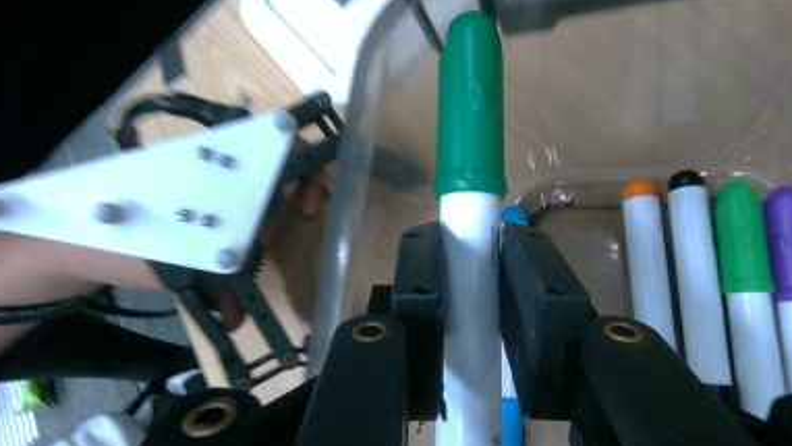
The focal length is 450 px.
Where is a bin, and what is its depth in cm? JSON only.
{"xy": [349, 237], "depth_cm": 12.0}
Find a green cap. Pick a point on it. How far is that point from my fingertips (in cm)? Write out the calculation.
Where the fingertips would meet: at (462, 268), depth ≈ 11.2 cm
Green cap: at (471, 106), depth ≈ 10.1 cm
Ahead = object depth - fingertip depth = 10.1 - 11.2 = -1.1 cm
Right of the fingertips ≈ 0.1 cm
Down from the fingertips ≈ -3.7 cm
Total distance = √(ahead² + right² + down²) = √((-1.1)² + 0.1² + (-3.7)²) = 3.9 cm
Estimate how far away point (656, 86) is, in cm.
22.6
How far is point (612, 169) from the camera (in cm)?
22.4
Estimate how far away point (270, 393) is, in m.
0.23
